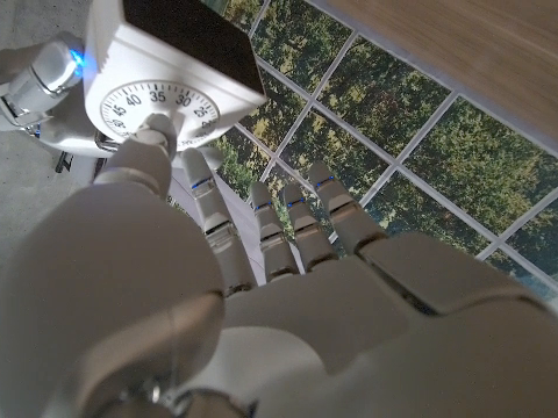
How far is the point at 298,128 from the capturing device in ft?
1.870

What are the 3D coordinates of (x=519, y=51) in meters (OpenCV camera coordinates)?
(0.255, -0.155, 0.309)

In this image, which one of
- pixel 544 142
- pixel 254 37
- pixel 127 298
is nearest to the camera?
pixel 127 298

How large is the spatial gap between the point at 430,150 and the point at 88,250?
540 mm

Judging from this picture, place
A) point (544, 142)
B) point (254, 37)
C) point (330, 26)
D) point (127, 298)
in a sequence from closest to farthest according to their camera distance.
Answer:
1. point (127, 298)
2. point (544, 142)
3. point (330, 26)
4. point (254, 37)

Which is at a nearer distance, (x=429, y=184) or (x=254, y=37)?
(x=429, y=184)

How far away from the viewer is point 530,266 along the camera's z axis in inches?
18.15

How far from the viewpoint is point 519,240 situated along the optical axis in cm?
46.1

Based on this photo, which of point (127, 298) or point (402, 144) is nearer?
point (127, 298)

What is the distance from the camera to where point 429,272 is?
0.064 m

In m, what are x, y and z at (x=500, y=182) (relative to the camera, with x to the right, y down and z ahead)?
(0.354, -0.038, 0.458)

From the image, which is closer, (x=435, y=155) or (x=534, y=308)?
(x=534, y=308)

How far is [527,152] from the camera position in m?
0.439

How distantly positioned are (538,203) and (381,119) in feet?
0.869

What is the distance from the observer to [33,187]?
0.976m

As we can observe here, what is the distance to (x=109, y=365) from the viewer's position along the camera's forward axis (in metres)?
0.037

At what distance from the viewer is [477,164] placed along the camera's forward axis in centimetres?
46.4

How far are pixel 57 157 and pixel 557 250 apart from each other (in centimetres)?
145.0

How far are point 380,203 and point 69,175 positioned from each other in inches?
48.82

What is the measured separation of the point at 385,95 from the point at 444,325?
0.518 m

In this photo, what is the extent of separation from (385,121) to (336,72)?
0.424 feet

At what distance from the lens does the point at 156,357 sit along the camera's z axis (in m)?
0.042

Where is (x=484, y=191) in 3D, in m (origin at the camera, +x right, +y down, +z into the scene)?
(0.337, -0.027, 0.467)
